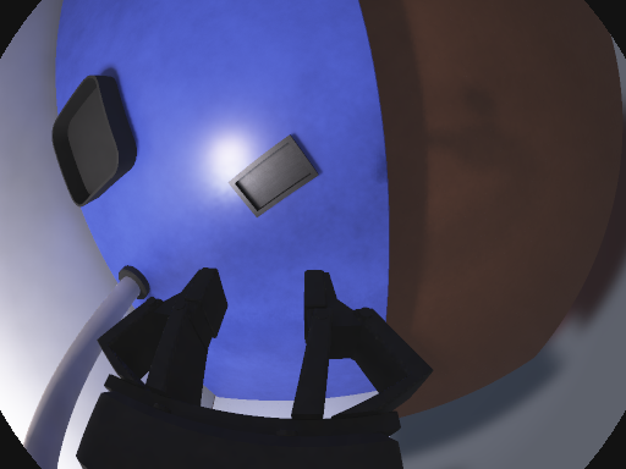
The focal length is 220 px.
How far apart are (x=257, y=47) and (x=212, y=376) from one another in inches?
34.85

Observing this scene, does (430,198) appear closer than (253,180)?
No

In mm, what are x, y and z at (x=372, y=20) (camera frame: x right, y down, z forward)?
(266, -963, 646)

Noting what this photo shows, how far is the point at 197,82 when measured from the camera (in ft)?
0.80

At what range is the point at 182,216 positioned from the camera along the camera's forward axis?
34.0 cm

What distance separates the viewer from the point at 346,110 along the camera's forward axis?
274 mm

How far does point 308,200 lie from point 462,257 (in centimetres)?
135.5

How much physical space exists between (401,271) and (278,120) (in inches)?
47.60

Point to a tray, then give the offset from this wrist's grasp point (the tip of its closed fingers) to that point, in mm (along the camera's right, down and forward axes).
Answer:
(273, 176), offset (-34, -111, 211)

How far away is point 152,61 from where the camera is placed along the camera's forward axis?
213 mm

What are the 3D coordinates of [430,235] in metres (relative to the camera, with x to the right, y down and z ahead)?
(0.674, 0.003, 1.154)

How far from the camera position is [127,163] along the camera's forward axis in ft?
0.88

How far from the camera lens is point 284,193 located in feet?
1.03

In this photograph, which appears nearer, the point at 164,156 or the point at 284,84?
the point at 284,84

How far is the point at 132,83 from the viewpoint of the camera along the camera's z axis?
224 millimetres

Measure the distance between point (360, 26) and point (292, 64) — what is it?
0.380 ft

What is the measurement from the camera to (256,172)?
31.0 centimetres
